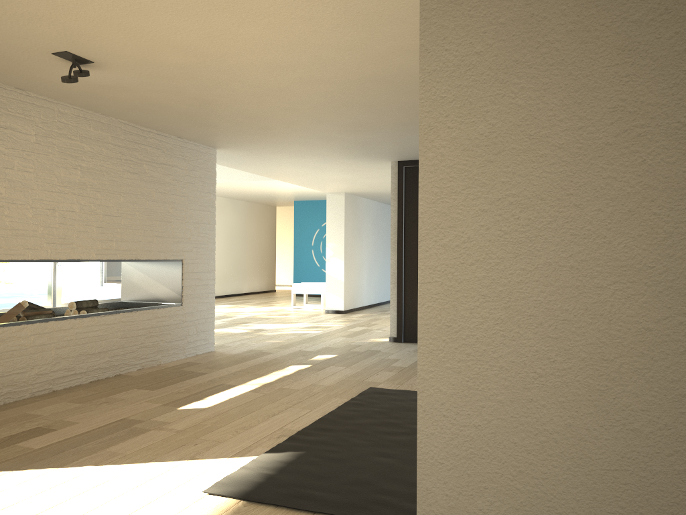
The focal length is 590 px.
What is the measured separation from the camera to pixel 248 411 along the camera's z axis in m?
3.51

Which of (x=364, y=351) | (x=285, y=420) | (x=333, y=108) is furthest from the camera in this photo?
(x=364, y=351)

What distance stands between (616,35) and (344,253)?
839 centimetres

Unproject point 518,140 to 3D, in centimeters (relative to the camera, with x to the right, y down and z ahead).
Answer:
(37, -23, 124)

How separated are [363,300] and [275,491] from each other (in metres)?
8.15

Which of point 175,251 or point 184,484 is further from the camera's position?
point 175,251

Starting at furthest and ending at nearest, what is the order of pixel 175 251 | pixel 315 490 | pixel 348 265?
1. pixel 348 265
2. pixel 175 251
3. pixel 315 490

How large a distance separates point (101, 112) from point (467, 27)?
3681 millimetres

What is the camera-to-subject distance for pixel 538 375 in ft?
4.01

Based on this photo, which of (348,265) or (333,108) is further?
(348,265)

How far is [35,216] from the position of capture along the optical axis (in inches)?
151

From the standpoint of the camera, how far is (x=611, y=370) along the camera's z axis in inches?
46.2

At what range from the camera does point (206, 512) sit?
6.96ft

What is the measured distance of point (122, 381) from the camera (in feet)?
14.2

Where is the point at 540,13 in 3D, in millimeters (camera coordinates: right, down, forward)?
(409, -489, 1233)

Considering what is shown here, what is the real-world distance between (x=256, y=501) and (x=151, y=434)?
42.8 inches

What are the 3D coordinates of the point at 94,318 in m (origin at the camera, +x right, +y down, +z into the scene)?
(-1.80, 0.50, 4.30)

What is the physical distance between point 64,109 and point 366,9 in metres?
2.53

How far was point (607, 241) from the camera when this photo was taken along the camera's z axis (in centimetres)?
118

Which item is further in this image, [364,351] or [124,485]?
[364,351]

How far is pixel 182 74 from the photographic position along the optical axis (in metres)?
3.39

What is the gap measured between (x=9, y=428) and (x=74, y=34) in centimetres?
204

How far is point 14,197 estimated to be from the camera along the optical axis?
3.69m
